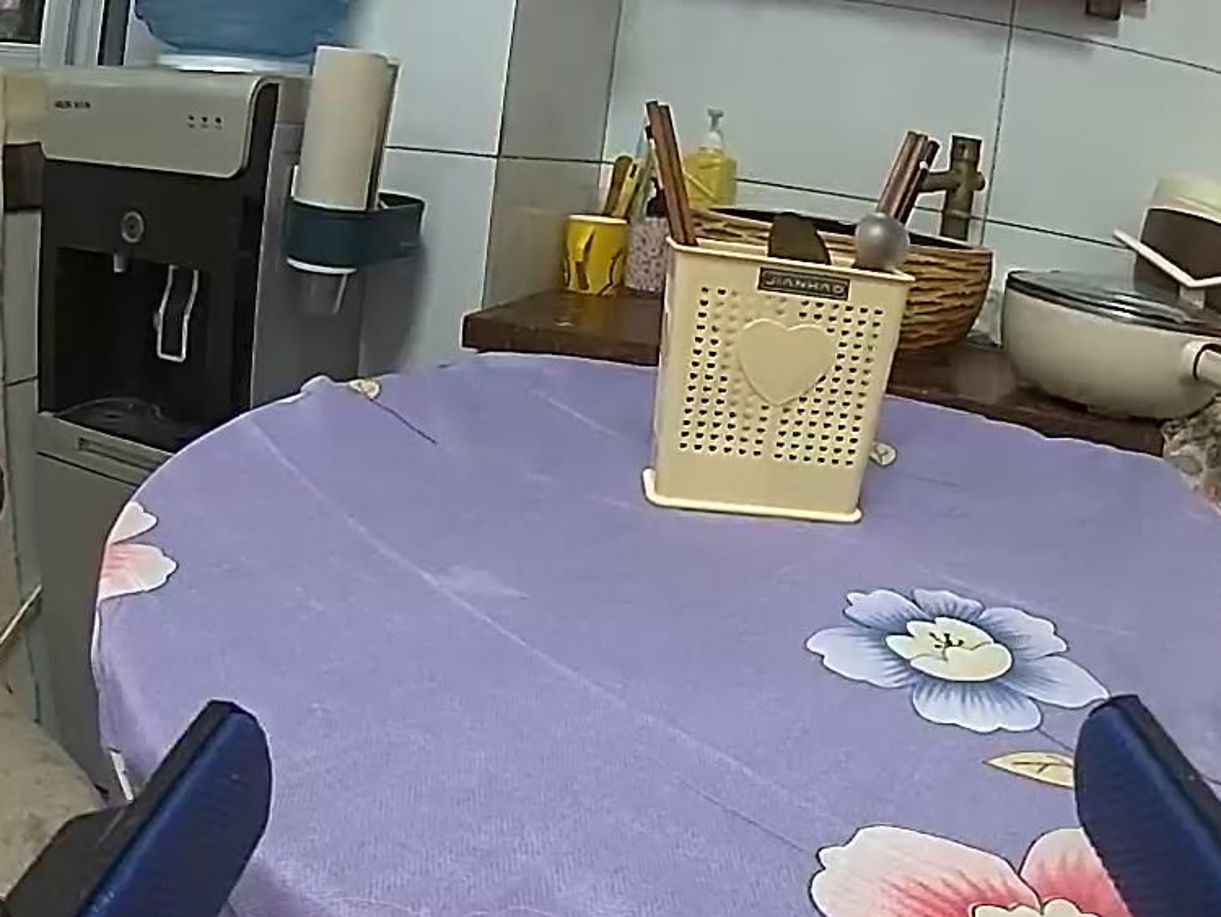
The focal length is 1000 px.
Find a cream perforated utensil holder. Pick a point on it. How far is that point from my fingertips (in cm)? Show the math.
Where the fingertips would meet: pixel (667, 677), depth ≈ 13.1 cm
Cream perforated utensil holder: pixel (772, 351), depth ≈ 57.1 cm
Ahead = object depth - fingertip depth = 57.1 - 13.1 = 44.0 cm
Right of the fingertips ≈ 5.9 cm
Down from the fingertips ≈ -7.2 cm
Straight-line distance = sqrt(ahead^2 + right^2 + down^2) = sqrt(44.0^2 + 5.9^2 + (-7.2)^2) = 45.0 cm
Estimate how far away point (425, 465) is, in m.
0.598
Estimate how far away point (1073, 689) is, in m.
0.415
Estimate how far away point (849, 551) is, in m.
0.555
